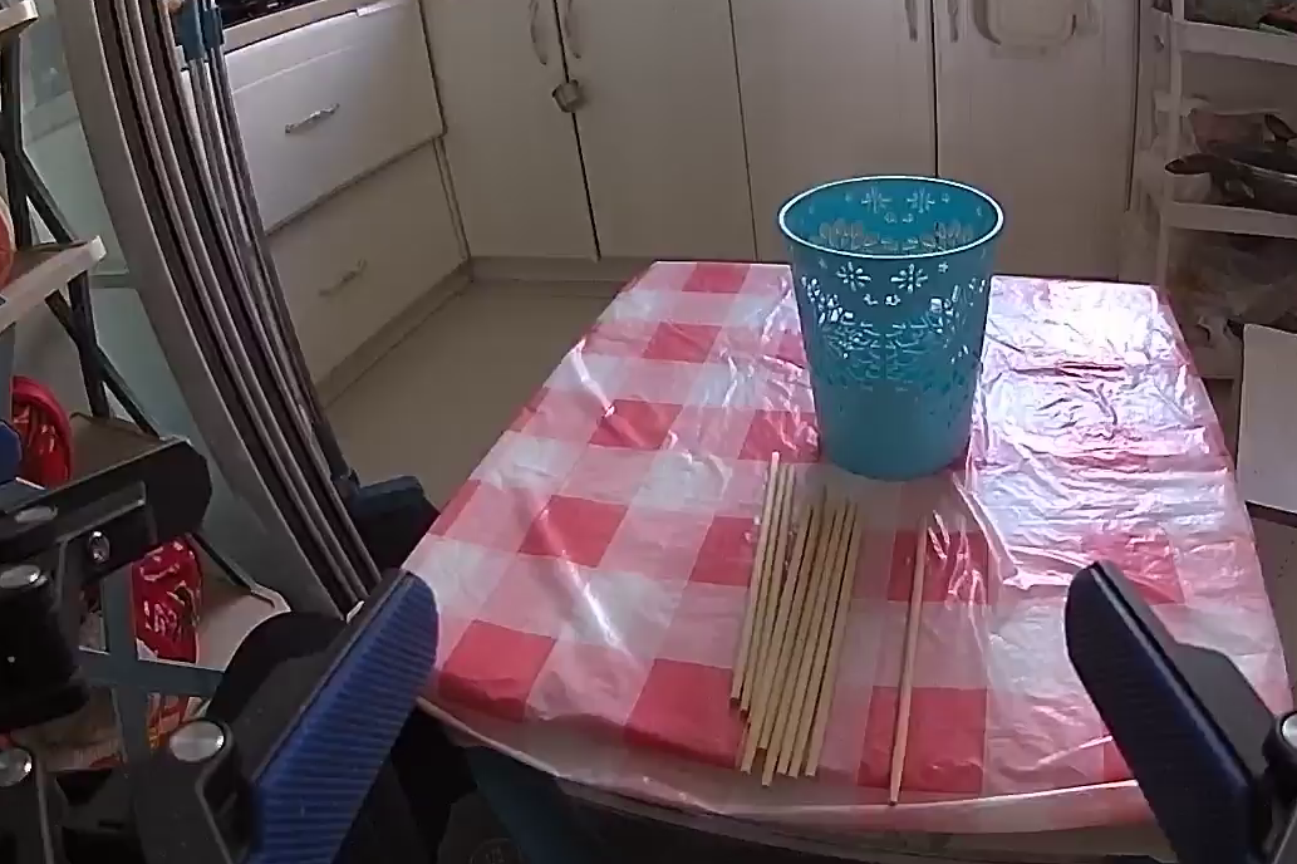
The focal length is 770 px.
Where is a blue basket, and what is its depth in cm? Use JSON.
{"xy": [888, 260], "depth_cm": 39.0}
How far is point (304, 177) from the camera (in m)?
1.249
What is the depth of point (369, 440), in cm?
133.5
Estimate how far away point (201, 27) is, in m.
0.545
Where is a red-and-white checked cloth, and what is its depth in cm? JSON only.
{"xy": [588, 565], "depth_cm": 43.7}
